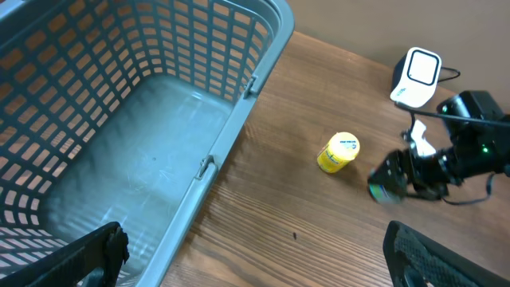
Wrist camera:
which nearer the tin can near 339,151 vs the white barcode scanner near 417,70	tin can
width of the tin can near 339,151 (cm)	5.1
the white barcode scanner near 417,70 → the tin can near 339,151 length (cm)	34.8
